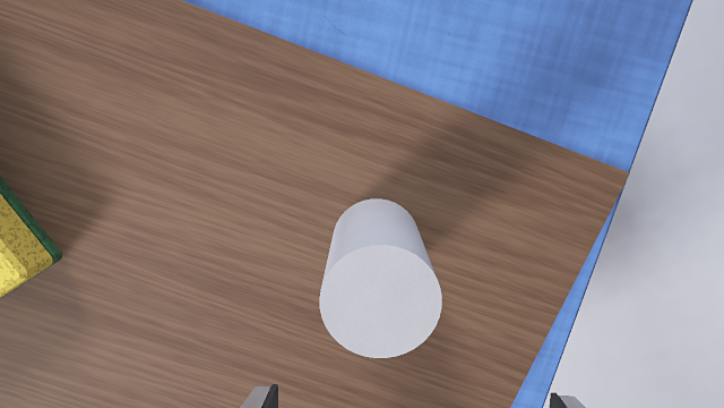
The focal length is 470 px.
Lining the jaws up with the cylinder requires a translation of 0.8cm left and 1.8cm up.
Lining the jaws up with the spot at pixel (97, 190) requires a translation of 13.9cm left and 3.8cm up.
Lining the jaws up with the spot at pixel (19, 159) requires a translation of 17.2cm left and 5.3cm up.
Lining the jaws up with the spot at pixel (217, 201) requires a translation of 8.3cm left and 3.4cm up.
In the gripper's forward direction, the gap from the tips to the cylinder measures 4.0cm.
